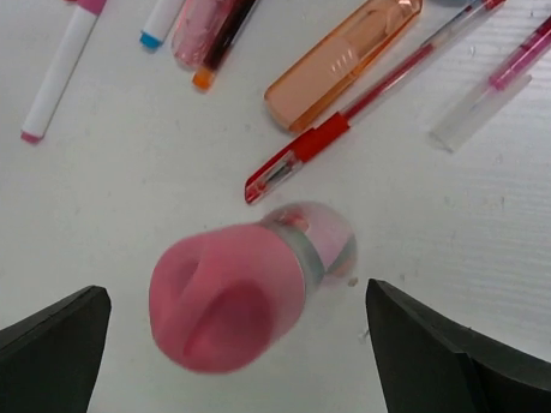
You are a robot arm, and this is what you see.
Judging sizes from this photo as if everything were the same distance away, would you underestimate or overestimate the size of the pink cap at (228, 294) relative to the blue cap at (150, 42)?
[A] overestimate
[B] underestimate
[A] overestimate
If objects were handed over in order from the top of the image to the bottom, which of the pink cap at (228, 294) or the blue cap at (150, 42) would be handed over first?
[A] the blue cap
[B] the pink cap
[A] the blue cap
